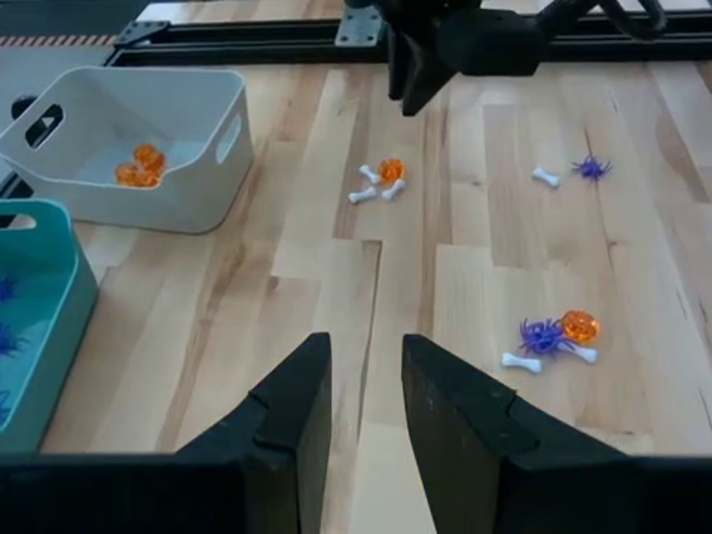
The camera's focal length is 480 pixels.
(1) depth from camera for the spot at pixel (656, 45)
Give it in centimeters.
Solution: 53 centimeters
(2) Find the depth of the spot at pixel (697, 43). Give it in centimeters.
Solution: 53 centimeters
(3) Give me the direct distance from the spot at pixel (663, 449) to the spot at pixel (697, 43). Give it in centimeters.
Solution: 45 centimeters
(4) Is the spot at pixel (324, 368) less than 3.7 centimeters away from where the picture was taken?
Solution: no
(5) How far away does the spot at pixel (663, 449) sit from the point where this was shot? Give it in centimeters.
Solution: 29 centimeters
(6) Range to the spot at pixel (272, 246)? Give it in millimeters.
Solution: 408 millimeters
